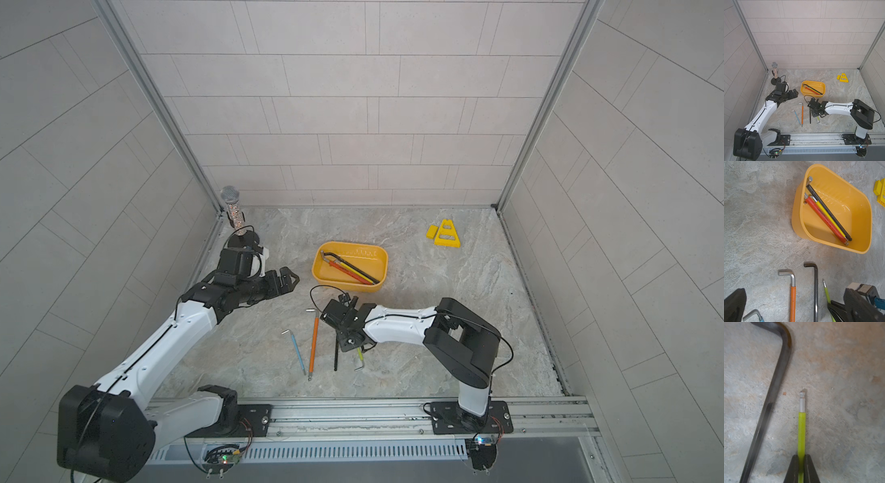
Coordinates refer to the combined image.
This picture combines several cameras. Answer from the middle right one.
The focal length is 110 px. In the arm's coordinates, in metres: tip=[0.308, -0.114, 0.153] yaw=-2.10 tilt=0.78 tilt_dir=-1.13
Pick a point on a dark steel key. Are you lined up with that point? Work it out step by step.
Dark steel key: pixel (828, 211)
Spot straight below the gripper: (761, 268)
Gap right in the image ≈ 0.182 m
Gap up in the image ≈ 0.138 m
Image right, in the arm's axes = (cos(yaw), sin(yaw)) = (cos(-2.10), sin(-2.10)) = (-0.505, -0.863)
Image up, in the arm's axes = (-sin(yaw), cos(yaw)) = (0.863, -0.505)
Move = gap right * image right + gap up * image up = 0.182 * (-0.505, -0.863) + 0.138 * (0.863, -0.505) = (0.027, -0.227) m
Goal = tip + move = (0.308, -0.114) + (0.027, -0.227) = (0.335, -0.341) m
Distance to move = sqrt(0.027^2 + (-0.227)^2) = 0.229 m
Lined up (within 0.02 m)? 0.229 >= 0.02, so no
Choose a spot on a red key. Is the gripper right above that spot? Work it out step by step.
Red key: pixel (825, 220)
Spot straight below the gripper: (761, 268)
Gap right in the image ≈ 0.167 m
Gap up in the image ≈ 0.108 m
Image right, in the arm's axes = (cos(yaw), sin(yaw)) = (cos(-2.10), sin(-2.10)) = (-0.505, -0.863)
Image up, in the arm's axes = (-sin(yaw), cos(yaw)) = (0.863, -0.505)
Move = gap right * image right + gap up * image up = 0.167 * (-0.505, -0.863) + 0.108 * (0.863, -0.505) = (0.009, -0.199) m
Goal = tip + move = (0.308, -0.114) + (0.009, -0.199) = (0.317, -0.313) m
Distance to move = sqrt(0.009^2 + (-0.199)^2) = 0.199 m
Lined up (within 0.02 m)? 0.199 >= 0.02, so no
